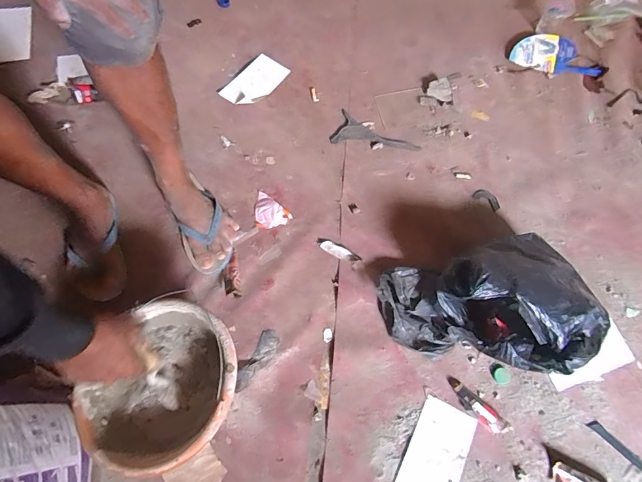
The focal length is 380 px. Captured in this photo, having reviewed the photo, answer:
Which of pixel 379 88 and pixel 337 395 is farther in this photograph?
pixel 379 88

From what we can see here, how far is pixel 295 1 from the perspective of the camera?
1078 mm

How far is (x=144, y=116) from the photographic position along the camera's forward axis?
65.2 cm

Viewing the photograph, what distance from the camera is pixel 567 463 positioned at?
660mm

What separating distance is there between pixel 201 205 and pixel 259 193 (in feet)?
0.46

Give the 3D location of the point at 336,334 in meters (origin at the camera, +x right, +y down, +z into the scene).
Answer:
(0.031, 0.189, 0.763)

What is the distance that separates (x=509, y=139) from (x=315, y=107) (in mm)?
483

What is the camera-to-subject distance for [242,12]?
1.07 metres

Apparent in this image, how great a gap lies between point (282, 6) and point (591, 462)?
50.09 inches

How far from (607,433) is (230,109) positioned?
1.05 m

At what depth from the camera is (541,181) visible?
2.821ft

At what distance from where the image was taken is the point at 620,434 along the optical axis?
679 millimetres

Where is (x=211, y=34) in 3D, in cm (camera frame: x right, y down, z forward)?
(-30.7, -57.8, 105.5)

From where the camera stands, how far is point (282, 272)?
2.661 feet

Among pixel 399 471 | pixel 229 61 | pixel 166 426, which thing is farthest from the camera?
pixel 229 61

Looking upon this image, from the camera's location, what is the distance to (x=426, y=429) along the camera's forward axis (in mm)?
698

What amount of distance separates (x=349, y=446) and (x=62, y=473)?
46.6 centimetres

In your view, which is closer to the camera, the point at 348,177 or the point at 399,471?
the point at 399,471

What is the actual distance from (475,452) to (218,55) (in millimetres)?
1105

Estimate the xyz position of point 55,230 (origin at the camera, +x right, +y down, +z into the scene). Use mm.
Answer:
(-606, -23, 862)

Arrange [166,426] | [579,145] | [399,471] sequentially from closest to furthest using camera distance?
[166,426]
[399,471]
[579,145]

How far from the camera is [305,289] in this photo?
79.8 centimetres
